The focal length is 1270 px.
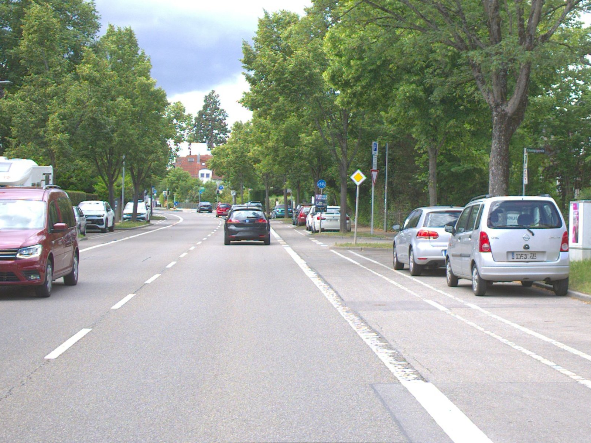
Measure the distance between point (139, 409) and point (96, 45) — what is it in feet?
180

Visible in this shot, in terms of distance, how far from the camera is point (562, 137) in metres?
59.7

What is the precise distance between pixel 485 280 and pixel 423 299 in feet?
4.43

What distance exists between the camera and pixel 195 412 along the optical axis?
9303mm

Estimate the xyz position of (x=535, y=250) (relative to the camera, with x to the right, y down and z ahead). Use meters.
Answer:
(3.94, 0.48, 20.77)

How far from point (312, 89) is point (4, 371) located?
44234mm

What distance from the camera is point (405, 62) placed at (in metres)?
41.8

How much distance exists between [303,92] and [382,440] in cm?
4732

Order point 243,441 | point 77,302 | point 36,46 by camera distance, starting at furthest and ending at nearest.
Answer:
point 36,46 → point 77,302 → point 243,441

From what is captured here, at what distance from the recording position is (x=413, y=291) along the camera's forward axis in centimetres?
2202

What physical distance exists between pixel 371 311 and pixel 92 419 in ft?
31.2

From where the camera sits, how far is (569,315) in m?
17.8

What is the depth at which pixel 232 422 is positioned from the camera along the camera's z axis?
891cm

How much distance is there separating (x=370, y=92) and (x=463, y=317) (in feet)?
91.2

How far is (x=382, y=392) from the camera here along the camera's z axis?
10.4m

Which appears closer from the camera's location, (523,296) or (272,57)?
(523,296)

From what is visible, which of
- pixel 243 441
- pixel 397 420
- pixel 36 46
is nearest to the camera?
pixel 243 441

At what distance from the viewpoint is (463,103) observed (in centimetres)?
4207

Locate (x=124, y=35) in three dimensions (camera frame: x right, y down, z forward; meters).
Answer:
(-10.01, -10.82, 74.11)

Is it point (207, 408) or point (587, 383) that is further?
point (587, 383)

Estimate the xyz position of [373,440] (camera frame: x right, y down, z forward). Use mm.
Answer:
(511, 1430, 8331)

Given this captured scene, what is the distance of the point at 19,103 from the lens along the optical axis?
52.0 metres

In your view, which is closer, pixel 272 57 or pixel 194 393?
pixel 194 393
